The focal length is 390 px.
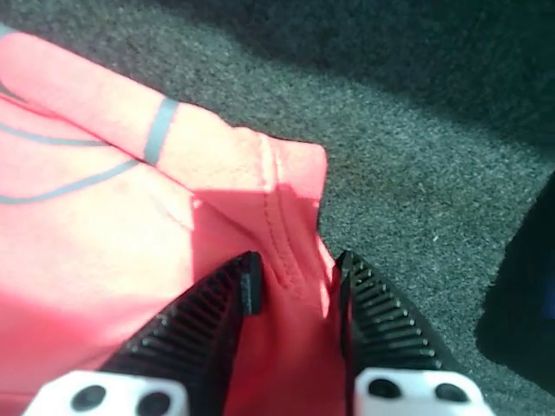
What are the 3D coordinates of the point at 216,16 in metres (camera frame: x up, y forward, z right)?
(0.054, 0.110, -0.020)

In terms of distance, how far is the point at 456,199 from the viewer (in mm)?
126

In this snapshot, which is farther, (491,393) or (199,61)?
(491,393)

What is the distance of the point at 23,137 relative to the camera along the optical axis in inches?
4.52

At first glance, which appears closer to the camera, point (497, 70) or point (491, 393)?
point (497, 70)

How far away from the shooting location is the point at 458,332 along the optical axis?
14.1 centimetres

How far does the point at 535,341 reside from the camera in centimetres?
14.1

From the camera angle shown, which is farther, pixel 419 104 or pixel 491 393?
pixel 491 393

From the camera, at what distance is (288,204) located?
11.7cm

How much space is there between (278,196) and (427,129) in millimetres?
50

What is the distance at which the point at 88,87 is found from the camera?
111 millimetres

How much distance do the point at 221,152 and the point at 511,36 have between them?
0.292 ft

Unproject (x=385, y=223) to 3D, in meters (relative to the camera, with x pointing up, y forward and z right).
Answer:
(-0.005, 0.128, 0.032)

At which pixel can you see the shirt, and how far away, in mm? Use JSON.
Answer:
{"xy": [277, 224], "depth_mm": 118}

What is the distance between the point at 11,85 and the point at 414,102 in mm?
115

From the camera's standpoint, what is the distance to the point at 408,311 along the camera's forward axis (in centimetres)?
9.9

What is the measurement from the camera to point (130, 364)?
0.083 m

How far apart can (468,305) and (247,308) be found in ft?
0.254
